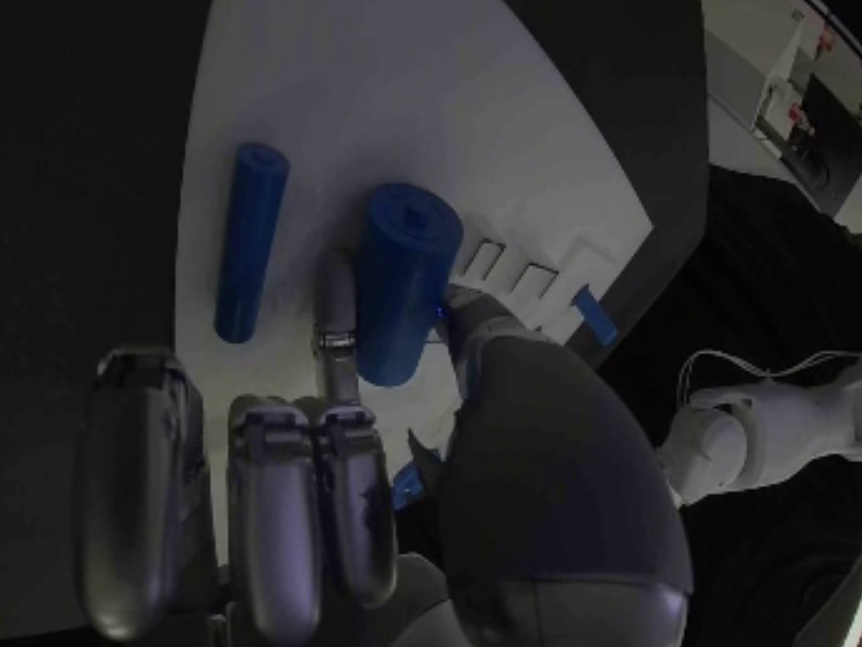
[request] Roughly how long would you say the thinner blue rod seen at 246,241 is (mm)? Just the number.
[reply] 50
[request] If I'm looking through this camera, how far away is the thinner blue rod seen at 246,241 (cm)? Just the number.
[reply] 8.3
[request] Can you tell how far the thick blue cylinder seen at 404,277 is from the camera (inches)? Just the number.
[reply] 4.0
